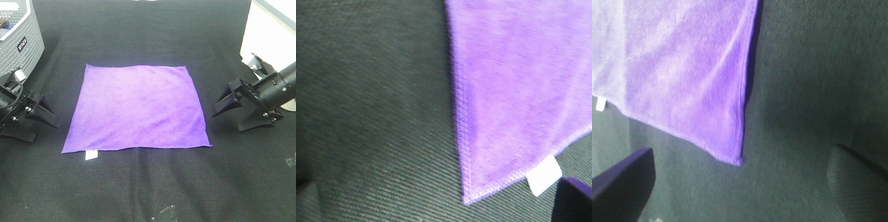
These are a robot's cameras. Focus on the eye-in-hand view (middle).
Operator: How far should the fingers shift up or down, in the wrist frame, to be in line with the towel at <542, 72>? [cm] No need to be exact. Count up as positive.
Robot: 3
Operator: If I'm looking through this camera, how far away is the tag at <542, 175>? [cm] No need to be exact.
Robot: 20
Operator: In gripper-forward terms, how far away is the towel at <542, 72> from the tips? [cm] No need to be exact.
Robot: 8
